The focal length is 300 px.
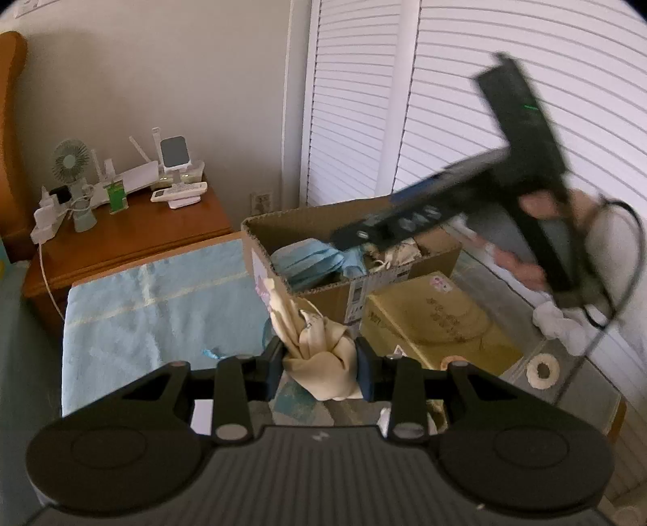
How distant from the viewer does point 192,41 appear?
1.932 feet

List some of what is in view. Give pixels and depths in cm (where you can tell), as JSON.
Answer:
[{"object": "yellow flat box", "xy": [432, 319], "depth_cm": 24.4}, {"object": "tape roll", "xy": [543, 370], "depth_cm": 25.8}, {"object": "bunched cream cloth", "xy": [319, 347], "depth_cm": 13.4}, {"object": "blue masks", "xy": [307, 263], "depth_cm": 31.9}, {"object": "light blue towel", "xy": [153, 299], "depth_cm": 31.7}, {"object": "cardboard box", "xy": [307, 299]}]

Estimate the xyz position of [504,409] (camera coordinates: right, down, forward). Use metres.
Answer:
(0.047, 0.035, 0.061)

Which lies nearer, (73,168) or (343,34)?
(73,168)

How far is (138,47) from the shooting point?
0.518 meters

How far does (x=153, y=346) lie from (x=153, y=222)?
0.382 meters

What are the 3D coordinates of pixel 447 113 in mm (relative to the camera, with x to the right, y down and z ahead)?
(205, -255, 407)

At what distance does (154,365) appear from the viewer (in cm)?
25.1

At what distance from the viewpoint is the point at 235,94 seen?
749mm

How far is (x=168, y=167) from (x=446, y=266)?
59.0 cm

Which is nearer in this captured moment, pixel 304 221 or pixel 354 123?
pixel 304 221

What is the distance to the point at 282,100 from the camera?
0.830 metres

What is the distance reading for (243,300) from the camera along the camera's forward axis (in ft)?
1.088

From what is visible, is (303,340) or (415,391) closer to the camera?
(415,391)

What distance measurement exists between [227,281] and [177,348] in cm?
10.9

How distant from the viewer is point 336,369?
0.129m

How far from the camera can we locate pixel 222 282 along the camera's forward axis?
35.1 cm

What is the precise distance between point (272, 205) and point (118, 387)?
899mm
